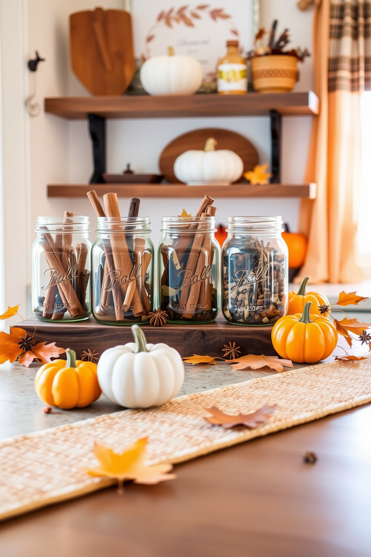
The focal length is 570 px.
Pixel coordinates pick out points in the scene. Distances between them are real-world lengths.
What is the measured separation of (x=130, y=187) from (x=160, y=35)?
790 mm

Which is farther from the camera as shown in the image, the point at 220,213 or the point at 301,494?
the point at 220,213

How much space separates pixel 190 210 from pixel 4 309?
1055 millimetres

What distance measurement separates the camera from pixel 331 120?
263 centimetres

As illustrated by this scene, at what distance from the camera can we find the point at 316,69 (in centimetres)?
262

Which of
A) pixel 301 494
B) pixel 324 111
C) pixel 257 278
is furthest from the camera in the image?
pixel 324 111

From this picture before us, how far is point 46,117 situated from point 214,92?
80cm

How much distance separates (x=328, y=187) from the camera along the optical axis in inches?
104

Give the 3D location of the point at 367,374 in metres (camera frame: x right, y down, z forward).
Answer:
(0.29, 0.15, 0.91)

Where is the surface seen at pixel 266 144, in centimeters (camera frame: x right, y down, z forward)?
(40, -65, 276)

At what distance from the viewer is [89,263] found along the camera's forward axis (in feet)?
3.39

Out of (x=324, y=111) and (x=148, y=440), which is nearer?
(x=148, y=440)

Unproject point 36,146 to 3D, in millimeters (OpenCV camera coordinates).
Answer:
(-678, -600, 2574)

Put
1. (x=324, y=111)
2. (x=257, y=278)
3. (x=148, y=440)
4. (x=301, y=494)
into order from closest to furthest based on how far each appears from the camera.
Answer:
(x=301, y=494) → (x=148, y=440) → (x=257, y=278) → (x=324, y=111)

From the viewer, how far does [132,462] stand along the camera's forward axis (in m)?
0.57

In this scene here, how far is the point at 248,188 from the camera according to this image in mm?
2482

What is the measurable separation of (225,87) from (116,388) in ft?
6.71

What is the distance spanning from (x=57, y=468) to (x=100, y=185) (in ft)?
7.02

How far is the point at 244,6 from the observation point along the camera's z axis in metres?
2.66

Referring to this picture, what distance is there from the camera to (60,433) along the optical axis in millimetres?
660

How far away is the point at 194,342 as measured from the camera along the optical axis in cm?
100

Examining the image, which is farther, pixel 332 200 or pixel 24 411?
pixel 332 200

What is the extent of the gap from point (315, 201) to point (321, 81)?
542 millimetres
